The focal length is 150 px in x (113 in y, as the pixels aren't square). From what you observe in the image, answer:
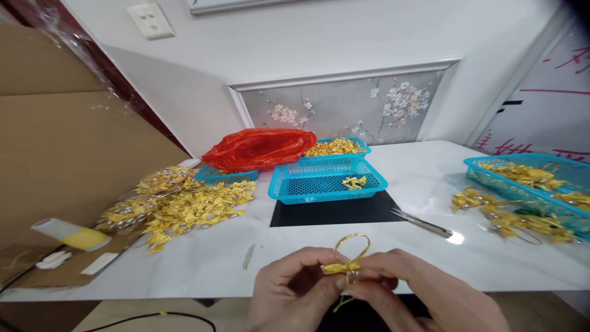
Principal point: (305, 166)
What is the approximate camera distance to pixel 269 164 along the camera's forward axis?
0.453 m

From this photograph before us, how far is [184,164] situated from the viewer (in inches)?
25.65

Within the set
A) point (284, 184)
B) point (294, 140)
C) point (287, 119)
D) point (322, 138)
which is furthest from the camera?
point (322, 138)

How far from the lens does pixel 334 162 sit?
0.502 meters

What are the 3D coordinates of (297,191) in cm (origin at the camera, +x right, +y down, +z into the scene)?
(-2.3, 9.7, 42.7)

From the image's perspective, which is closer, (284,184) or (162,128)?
(284,184)

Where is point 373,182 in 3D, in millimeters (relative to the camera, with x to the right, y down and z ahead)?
(178, 56, 382)

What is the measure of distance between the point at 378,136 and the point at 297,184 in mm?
483

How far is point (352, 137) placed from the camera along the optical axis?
2.128 feet

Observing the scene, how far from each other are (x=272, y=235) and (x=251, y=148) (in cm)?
50.6

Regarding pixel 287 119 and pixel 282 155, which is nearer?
pixel 282 155

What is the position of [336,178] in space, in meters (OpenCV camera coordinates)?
(0.097, 0.052, 0.465)

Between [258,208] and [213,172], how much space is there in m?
0.307

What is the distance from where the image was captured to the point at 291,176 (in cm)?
49.8

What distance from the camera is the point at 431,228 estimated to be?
277 mm

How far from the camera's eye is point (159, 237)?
31.7 cm

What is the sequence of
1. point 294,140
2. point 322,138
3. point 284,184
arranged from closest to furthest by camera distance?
point 284,184 → point 294,140 → point 322,138

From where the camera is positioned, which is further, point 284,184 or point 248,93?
point 248,93

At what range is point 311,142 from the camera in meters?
0.485

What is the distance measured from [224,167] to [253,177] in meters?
0.105

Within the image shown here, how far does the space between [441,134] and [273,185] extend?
785 millimetres

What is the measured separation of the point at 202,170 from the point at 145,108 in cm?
39.8

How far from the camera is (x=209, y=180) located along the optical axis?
513mm
